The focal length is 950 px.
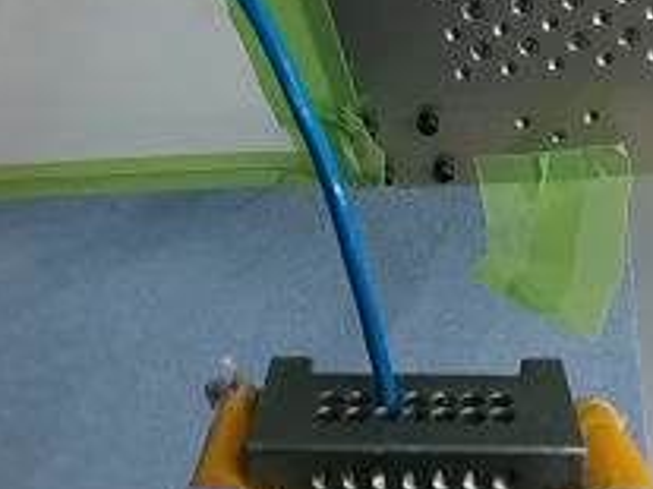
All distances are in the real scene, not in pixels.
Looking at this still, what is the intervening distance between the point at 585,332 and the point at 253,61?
19.1 cm

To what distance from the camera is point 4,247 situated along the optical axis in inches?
25.00

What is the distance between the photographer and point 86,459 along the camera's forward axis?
69.7cm

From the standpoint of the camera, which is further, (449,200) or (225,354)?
(225,354)

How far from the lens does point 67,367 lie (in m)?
0.67

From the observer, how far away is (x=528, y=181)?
0.45 meters

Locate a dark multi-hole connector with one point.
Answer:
(411, 411)

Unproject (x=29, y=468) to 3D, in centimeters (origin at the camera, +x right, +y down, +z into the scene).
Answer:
(-21.4, 16.3, 70.5)

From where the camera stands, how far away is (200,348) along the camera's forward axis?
653mm

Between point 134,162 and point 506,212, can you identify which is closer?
point 506,212

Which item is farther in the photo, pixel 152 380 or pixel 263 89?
pixel 152 380

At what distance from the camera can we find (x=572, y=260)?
1.445ft

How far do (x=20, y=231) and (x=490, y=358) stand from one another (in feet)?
1.03

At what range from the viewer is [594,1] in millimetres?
369

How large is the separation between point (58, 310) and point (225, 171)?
0.21 meters

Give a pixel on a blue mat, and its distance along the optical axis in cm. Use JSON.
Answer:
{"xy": [1, 339], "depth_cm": 66.5}

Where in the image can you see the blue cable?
(313, 143)

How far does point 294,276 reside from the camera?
625mm

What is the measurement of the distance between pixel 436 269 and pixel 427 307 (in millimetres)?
33

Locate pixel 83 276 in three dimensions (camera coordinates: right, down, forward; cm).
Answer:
(-15.9, 2.1, 63.9)
